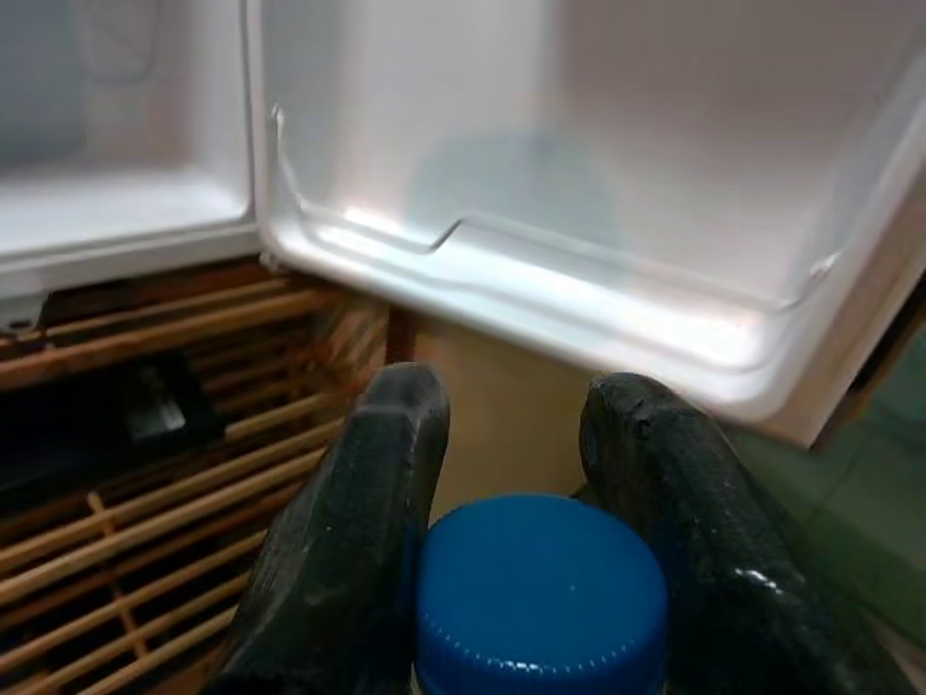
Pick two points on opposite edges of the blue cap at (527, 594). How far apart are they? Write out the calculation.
Actual size ≈ 2.7 cm
Edges: (418, 594), (666, 594)
Size in pixels = 666 − 418 = 248 px
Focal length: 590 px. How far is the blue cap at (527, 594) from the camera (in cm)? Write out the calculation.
Depth = focal length × actual size / size in pixels = 590 × 2.7 / 248 = 6.4 cm
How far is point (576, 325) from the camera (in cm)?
28.1
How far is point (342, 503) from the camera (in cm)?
6.2
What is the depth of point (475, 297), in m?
0.299
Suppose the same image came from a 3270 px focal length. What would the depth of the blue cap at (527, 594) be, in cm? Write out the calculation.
Depth = focal length × actual size / size in pixels = 3270 × 2.7 / 248 = 35.6 cm
